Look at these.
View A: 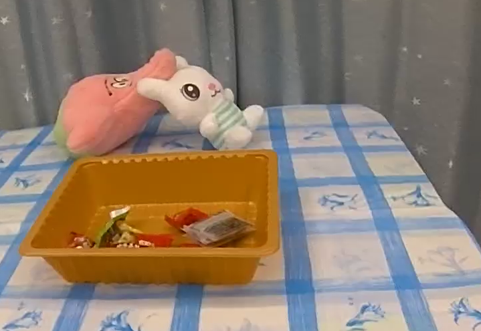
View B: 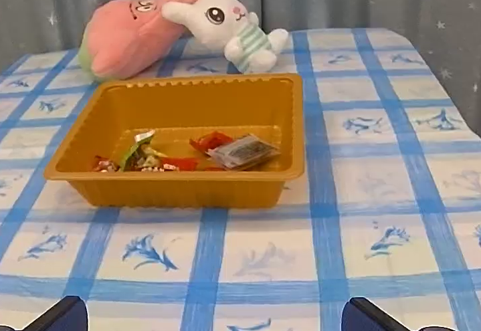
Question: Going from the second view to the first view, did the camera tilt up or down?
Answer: up

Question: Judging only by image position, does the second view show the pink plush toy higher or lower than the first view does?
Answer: higher

